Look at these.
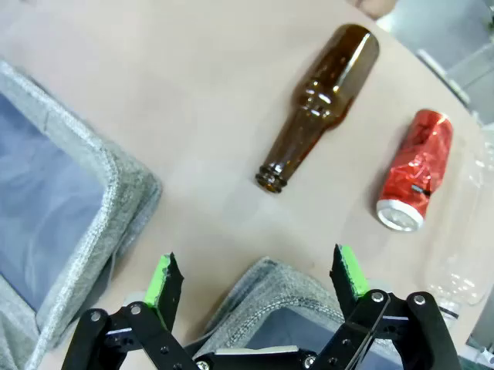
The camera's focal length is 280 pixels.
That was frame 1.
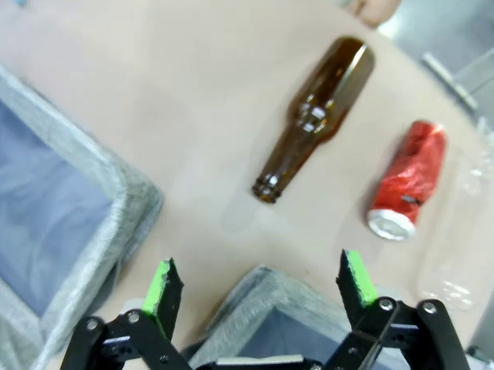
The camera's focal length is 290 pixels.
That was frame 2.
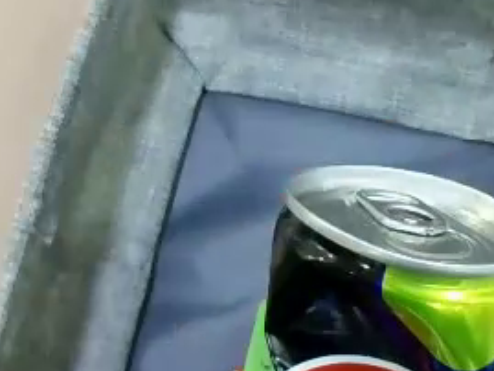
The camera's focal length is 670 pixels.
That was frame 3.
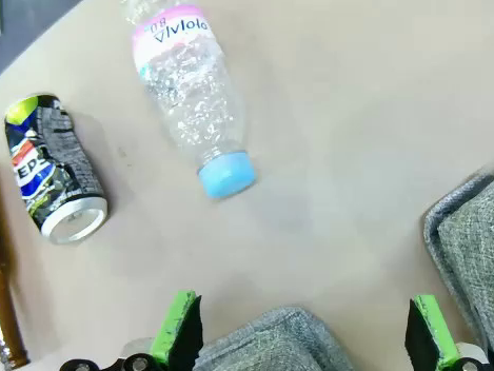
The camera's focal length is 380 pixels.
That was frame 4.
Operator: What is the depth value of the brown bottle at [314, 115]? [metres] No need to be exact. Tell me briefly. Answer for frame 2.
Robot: Roughly 0.25 m.
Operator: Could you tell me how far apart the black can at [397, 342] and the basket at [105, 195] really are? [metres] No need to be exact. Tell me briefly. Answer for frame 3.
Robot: ~0.21 m
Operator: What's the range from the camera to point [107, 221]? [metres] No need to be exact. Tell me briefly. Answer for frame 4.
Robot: Approximately 0.27 m.
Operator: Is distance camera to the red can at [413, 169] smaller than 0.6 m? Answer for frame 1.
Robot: yes
